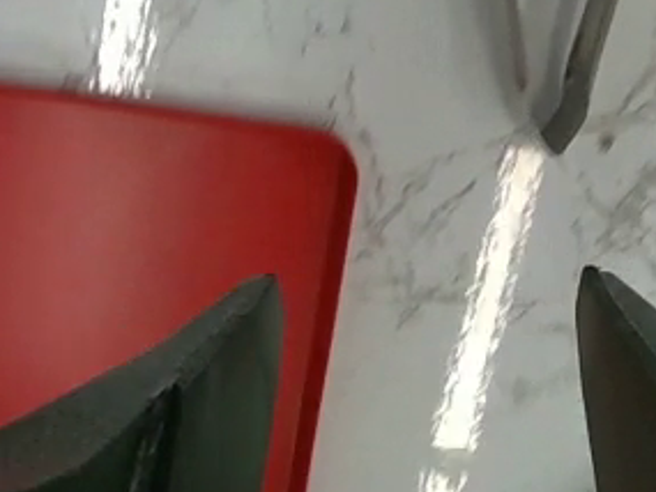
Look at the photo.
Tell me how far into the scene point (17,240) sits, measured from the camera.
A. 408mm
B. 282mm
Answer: B
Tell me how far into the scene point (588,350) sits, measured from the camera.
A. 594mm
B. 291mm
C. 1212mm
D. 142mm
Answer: D
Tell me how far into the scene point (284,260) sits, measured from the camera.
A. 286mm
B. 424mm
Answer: A
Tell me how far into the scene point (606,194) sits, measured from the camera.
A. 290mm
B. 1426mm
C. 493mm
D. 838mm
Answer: A
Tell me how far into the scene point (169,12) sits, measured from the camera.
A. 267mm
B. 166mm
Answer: A
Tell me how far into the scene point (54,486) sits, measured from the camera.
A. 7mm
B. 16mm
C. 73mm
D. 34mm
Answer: C
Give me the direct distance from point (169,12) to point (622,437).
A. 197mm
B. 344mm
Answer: A
